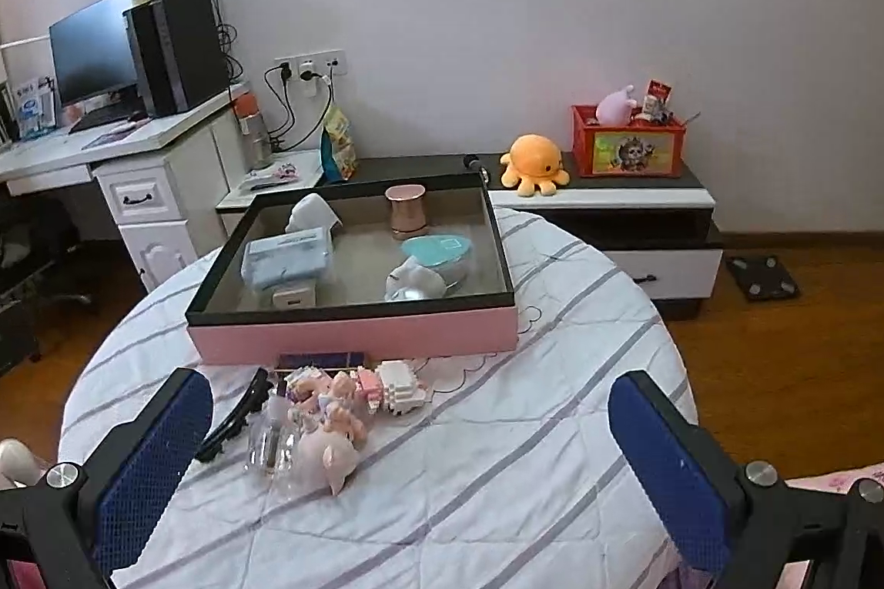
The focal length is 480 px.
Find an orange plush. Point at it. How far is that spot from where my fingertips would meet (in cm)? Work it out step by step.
Where the fingertips would meet: at (411, 371), depth ≈ 12.9 cm
Orange plush: at (533, 162), depth ≈ 125.3 cm
Ahead = object depth - fingertip depth = 125.3 - 12.9 = 112.4 cm
Right of the fingertips ≈ 34.1 cm
Down from the fingertips ≈ -24.9 cm
Total distance = sqrt(ahead^2 + right^2 + down^2) = sqrt(112.4^2 + 34.1^2 + (-24.9)^2) = 120.1 cm
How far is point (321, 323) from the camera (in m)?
0.370
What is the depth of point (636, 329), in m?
0.373
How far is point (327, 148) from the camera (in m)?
1.434
